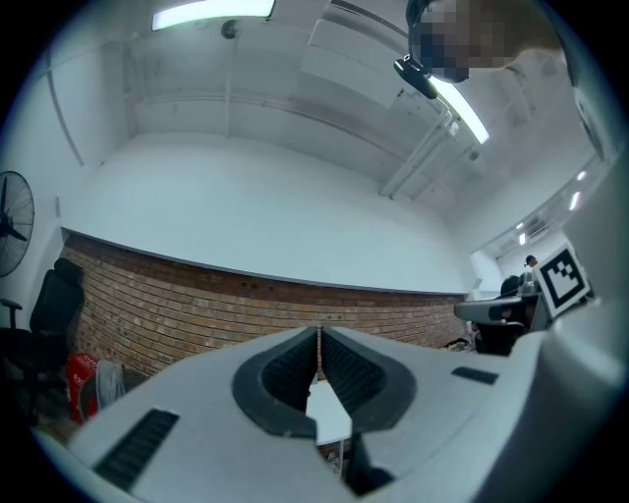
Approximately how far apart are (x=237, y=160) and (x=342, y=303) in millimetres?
1722

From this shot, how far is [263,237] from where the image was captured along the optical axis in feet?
3.34

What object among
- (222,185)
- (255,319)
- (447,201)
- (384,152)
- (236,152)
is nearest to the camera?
(255,319)

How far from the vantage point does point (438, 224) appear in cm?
223.7

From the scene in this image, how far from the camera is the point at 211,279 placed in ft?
2.93

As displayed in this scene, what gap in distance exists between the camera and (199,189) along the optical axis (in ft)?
3.32

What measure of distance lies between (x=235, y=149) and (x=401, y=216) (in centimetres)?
222.6

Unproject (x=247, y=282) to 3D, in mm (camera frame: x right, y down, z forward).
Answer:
(-483, 216, 971)

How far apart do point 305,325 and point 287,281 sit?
342 millimetres

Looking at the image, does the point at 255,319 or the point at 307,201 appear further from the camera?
the point at 307,201

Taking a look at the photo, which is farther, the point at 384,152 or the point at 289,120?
the point at 384,152

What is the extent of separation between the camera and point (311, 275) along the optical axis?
3.296 ft

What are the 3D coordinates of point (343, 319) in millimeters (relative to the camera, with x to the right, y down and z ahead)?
(210, 523, 1065)

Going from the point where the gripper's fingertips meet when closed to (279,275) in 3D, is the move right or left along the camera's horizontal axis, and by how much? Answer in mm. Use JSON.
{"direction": "left", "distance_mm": 243}

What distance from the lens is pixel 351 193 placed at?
1.63 meters

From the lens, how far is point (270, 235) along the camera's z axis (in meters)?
1.04

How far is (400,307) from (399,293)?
14.1cm

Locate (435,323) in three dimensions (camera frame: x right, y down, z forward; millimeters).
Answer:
(1368, 825, 1318)

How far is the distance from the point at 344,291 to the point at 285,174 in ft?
4.20

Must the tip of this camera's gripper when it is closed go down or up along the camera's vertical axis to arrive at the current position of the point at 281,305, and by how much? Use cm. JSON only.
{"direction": "down", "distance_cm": 31.8}

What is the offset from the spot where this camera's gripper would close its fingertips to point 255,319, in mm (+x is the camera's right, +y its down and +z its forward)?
(-406, 393, 767)

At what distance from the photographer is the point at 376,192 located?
1870 millimetres

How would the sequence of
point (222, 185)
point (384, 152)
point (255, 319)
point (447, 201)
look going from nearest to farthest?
point (255, 319) < point (222, 185) < point (384, 152) < point (447, 201)

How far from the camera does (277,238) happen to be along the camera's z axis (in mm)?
1050

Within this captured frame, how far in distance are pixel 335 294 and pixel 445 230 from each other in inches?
105.12

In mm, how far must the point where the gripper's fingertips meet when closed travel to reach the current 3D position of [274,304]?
957

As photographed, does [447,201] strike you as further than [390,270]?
Yes
